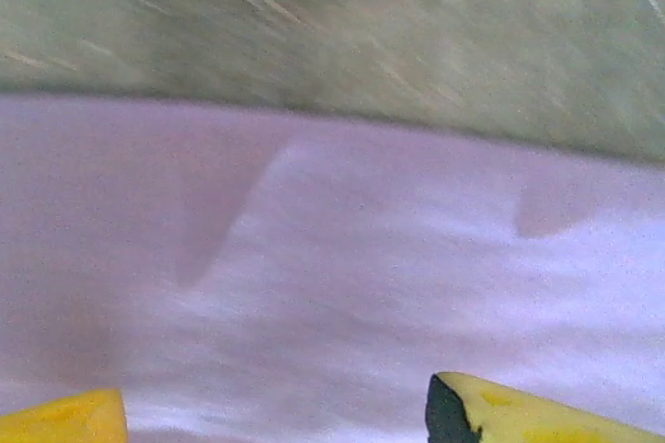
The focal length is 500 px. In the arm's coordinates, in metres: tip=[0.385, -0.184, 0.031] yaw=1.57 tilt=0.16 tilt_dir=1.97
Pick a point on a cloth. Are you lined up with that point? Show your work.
Cloth: pixel (267, 273)
Going straight down, the gripper lands at: (262, 341)
Error right in the image ≈ 0.002 m
Error up in the image ≈ 0.017 m
Image right, in the arm's axes = (cos(yaw), sin(yaw)) = (cos(1.57), sin(1.57)) = (0.001, 1.000)
Image up, in the arm's axes = (-sin(yaw), cos(yaw)) = (-1.000, 0.001)
Move = error right * image right + error up * image up = 0.002 * (0.001, 1.000) + 0.017 * (-1.000, 0.001) = (-0.017, 0.002) m
New position = tip + move = (0.385, -0.184) + (-0.017, 0.002) = (0.368, -0.182) m
Length of the move = sqrt((-0.017)^2 + 0.002^2) = 0.017 m
Lined up (within 0.02 m)? 0.017 < 0.02, so yes
